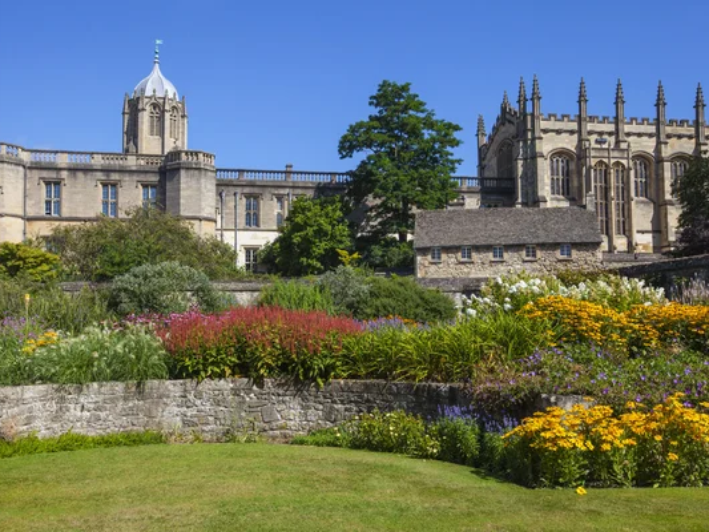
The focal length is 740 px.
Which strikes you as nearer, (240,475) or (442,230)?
(240,475)

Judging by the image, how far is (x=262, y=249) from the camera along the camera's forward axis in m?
48.0

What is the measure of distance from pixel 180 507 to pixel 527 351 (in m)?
6.59

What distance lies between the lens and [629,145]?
195 feet

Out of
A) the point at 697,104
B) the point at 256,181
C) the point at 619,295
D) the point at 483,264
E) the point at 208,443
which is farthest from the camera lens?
the point at 697,104

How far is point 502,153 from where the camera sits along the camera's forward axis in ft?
206

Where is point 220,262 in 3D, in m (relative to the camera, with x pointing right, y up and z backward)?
(-6.74, 0.17, -37.00)

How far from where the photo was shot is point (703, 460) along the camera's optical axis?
27.6ft

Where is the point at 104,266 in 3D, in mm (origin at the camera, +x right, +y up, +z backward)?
(-10360, -28, -30429)

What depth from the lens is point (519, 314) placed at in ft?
45.5

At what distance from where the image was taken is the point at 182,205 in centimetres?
4572

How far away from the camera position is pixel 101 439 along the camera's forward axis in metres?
11.7

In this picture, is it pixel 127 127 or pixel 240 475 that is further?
pixel 127 127

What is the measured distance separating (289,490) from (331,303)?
1212 centimetres

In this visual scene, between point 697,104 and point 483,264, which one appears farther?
point 697,104

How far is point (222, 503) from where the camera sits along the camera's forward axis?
7878mm

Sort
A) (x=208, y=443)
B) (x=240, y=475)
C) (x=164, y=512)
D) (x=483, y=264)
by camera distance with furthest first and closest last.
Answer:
(x=483, y=264) > (x=208, y=443) > (x=240, y=475) > (x=164, y=512)

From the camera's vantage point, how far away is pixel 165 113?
67722 mm

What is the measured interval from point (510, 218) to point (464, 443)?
28.7 m

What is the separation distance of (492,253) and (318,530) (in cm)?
2956

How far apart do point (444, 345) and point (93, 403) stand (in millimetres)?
6018

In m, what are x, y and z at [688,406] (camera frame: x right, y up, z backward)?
(4.26, -1.79, -9.56)

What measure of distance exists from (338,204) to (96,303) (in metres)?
25.6
